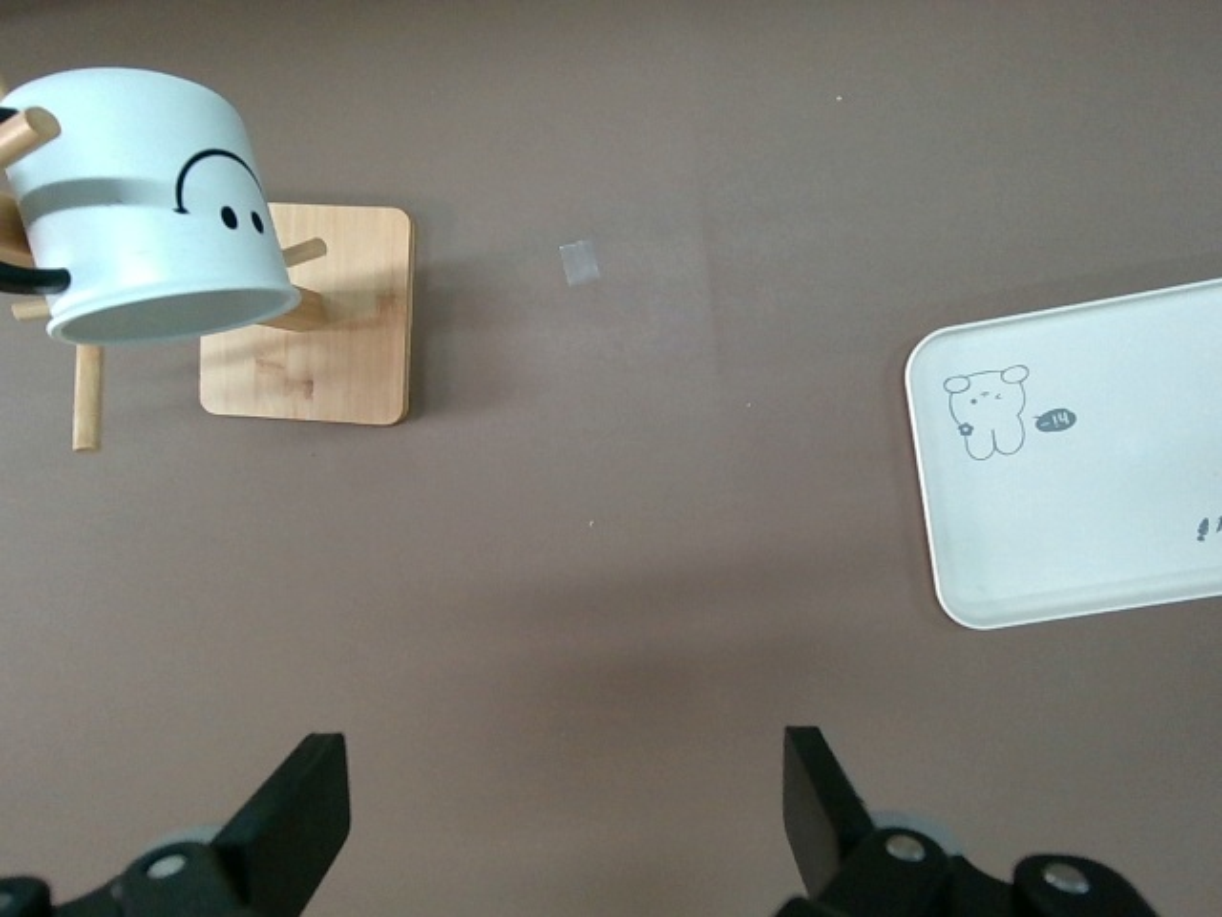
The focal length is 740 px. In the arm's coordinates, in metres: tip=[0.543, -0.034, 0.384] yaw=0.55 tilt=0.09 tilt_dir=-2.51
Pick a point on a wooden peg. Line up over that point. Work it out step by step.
Wooden peg: at (35, 125)
Spot straight below the gripper: (650, 499)
Gap right in the image ≈ -0.169 m
Gap up in the image ≈ 0.162 m
Image right, in the arm's axes = (cos(yaw), sin(yaw)) = (cos(0.55), sin(0.55)) = (0.853, 0.523)
Image up, in the arm's axes = (-sin(yaw), cos(yaw)) = (-0.523, 0.853)
Move = gap right × image right + gap up × image up = -0.169 × (0.853, 0.523) + 0.162 × (-0.523, 0.853) = (-0.229, 0.050) m
Target = tip + move = (0.543, -0.034) + (-0.229, 0.050) = (0.314, 0.016) m
Distance to move = √((-0.229)² + 0.050²) = 0.234 m
Lined up already (within 0.02 m)? 0.234 ≥ 0.02, so no
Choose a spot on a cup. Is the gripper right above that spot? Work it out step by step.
Cup: at (142, 205)
Spot straight below the gripper: (650, 499)
Gap right in the image ≈ -0.172 m
Gap up in the image ≈ 0.151 m
Image right, in the arm's axes = (cos(yaw), sin(yaw)) = (cos(0.55), sin(0.55)) = (0.853, 0.523)
Image up, in the arm's axes = (-sin(yaw), cos(yaw)) = (-0.523, 0.853)
Move = gap right × image right + gap up × image up = -0.172 × (0.853, 0.523) + 0.151 × (-0.523, 0.853) = (-0.226, 0.039) m
Target = tip + move = (0.543, -0.034) + (-0.226, 0.039) = (0.317, 0.005) m
Distance to move = √((-0.226)² + 0.039²) = 0.229 m
Lined up (within 0.02 m)? 0.229 ≥ 0.02, so no
